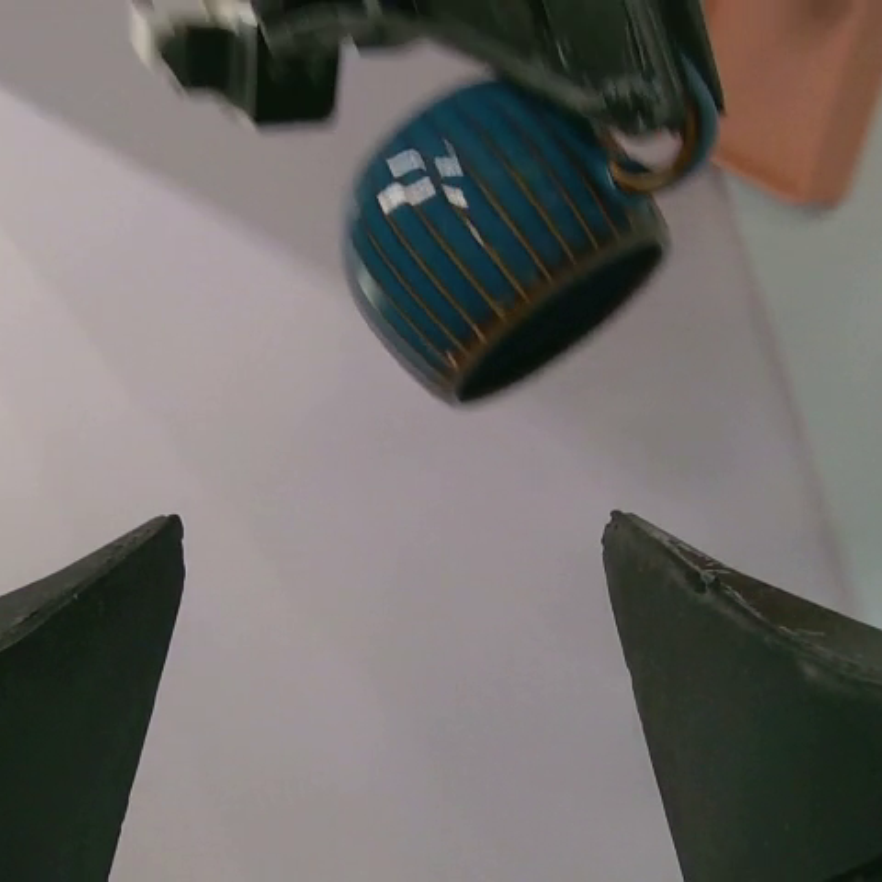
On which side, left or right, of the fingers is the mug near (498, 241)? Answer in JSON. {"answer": "right"}
